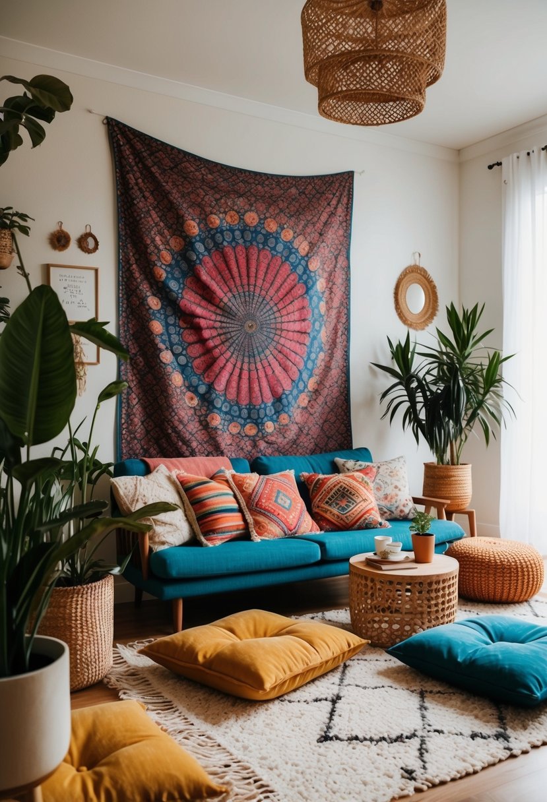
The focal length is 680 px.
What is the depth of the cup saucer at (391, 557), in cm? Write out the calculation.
Edges: (369, 558), (408, 557)
Real size ~ 18.6 cm
Apparent size = sqrt((408 - 369)**2 + (558 - 557)**2) = 39 px
Distance from the camera = focal length * real size / apparent size = 680 * 18.6 / 39 = 324.3 cm
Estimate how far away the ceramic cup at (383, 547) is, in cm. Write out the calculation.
Edges: (383, 535), (383, 559)
Real size ~ 11.3 cm
Apparent size = 559 - 535 = 24 px
Distance from the camera = focal length * real size / apparent size = 680 * 11.3 / 24 = 320.2 cm
